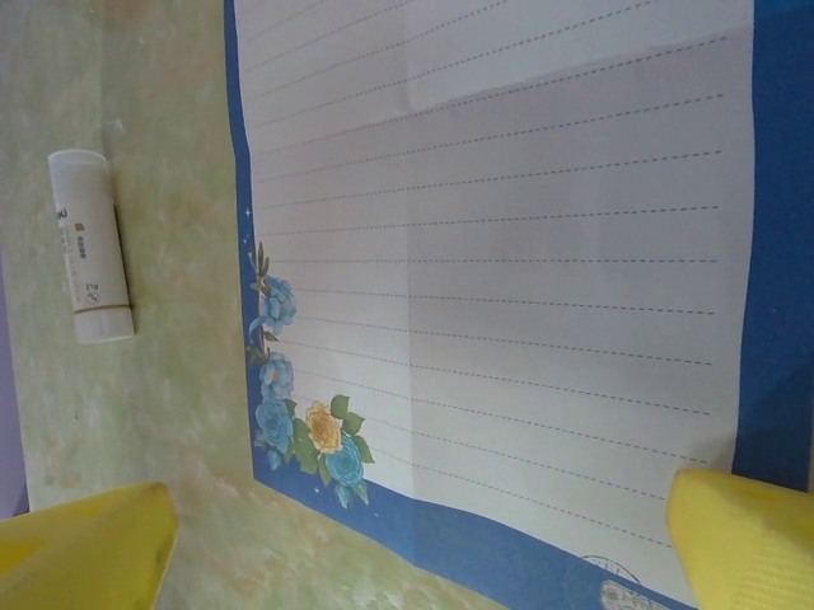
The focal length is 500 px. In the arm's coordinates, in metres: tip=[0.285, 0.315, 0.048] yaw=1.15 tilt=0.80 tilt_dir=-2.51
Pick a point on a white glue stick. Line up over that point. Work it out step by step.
White glue stick: pixel (80, 178)
Where the gripper would land: (514, 449)
Offset right in the picture ≈ -0.231 m
Offset up in the picture ≈ 0.094 m
Picture right, in the arm's axes = (cos(yaw), sin(yaw)) = (cos(1.15), sin(1.15)) = (0.408, 0.913)
Picture up, in the arm's axes = (-sin(yaw), cos(yaw)) = (-0.913, 0.408)
Move = offset right × picture right + offset up × picture up = -0.231 × (0.408, 0.913) + 0.094 × (-0.913, 0.408) = (-0.180, -0.173) m
Target = tip + move = (0.285, 0.315) + (-0.180, -0.173) = (0.105, 0.142) m
Length of the move = √((-0.180)² + (-0.173)²) = 0.250 m
Already lined up (within 0.02 m)? 0.250 ≥ 0.02, so no
